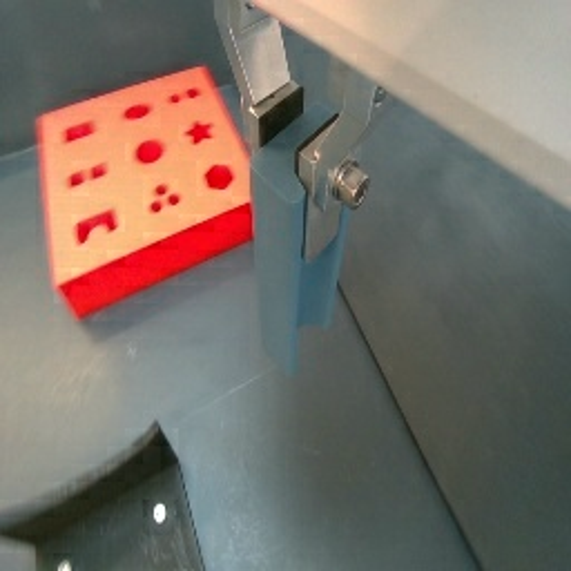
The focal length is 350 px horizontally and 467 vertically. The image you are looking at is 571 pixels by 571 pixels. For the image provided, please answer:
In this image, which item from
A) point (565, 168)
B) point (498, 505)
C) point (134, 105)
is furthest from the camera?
point (134, 105)

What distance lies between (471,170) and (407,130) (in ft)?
0.249

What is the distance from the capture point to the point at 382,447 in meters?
0.328

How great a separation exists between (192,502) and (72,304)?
20.1 centimetres

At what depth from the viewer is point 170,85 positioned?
19.35 inches

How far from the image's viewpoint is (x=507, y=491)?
0.272m

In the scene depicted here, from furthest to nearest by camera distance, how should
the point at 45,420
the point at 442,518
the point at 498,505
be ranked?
the point at 45,420 → the point at 442,518 → the point at 498,505

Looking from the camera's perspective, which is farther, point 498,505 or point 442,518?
point 442,518

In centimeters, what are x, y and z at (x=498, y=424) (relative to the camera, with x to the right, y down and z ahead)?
(17.8, 8.5, 28.0)

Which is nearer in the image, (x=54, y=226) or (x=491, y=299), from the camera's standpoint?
(x=491, y=299)

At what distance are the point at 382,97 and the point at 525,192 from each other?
9.93 inches

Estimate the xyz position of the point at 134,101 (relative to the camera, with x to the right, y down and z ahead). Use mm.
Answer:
(-198, -190, 474)

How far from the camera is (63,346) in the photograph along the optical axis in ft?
1.199

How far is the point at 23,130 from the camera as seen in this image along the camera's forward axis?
1.624 feet

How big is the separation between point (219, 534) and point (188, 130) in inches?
13.88

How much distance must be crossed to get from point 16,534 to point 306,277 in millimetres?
256

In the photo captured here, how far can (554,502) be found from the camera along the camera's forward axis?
0.829 ft

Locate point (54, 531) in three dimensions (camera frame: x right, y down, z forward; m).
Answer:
(-0.180, 0.148, 0.276)

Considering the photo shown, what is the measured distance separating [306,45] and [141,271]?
31.2cm

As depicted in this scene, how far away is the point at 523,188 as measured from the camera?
285 millimetres

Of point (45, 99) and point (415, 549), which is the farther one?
point (45, 99)

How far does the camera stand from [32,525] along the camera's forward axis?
9.91 inches

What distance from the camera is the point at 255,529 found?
29.5 centimetres
